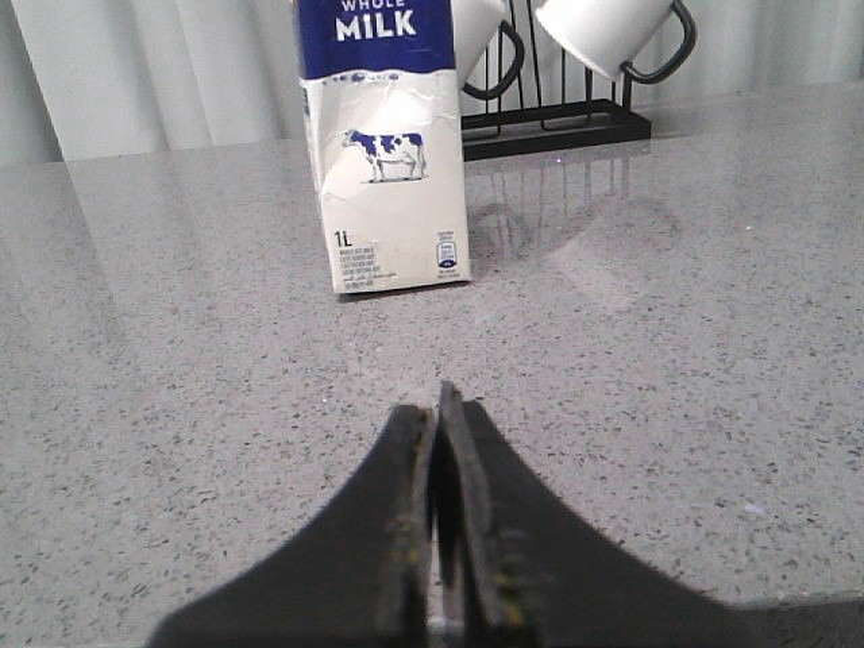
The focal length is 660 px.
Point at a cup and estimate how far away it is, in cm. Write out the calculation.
Location: (604, 33)
Endpoints: (556, 41), (694, 41)
Size in pixels = 694 - 556 = 138 px
Actual size ≈ 10.6 cm
Distance from the camera = focal length · actual size / size in pixels = 660 · 10.6 / 138 = 50.7 cm
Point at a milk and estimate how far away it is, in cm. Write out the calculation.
Location: (375, 57)
Endpoints: (309, 148), (460, 134)
Size in pixels = √((460 - 309)² + (148 - 134)²) = 152 px
Actual size ≈ 7.2 cm
Distance from the camera = focal length · actual size / size in pixels = 660 · 7.2 / 152 = 31.3 cm
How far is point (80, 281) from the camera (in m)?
0.420
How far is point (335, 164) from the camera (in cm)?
32.0
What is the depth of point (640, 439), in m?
0.231
